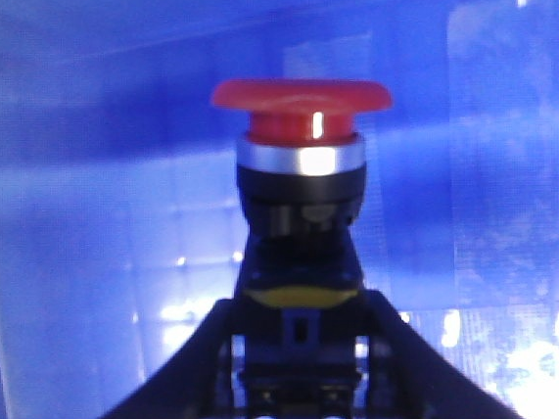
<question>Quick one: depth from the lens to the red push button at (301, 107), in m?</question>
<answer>0.09</answer>
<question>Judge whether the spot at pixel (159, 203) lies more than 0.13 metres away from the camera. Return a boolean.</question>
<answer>true</answer>
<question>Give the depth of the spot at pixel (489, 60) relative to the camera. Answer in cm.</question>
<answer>16</answer>
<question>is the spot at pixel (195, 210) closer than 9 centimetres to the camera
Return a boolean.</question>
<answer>false</answer>
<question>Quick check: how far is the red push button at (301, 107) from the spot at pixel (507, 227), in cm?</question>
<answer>11</answer>
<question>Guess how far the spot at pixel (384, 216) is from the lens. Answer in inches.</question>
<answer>7</answer>
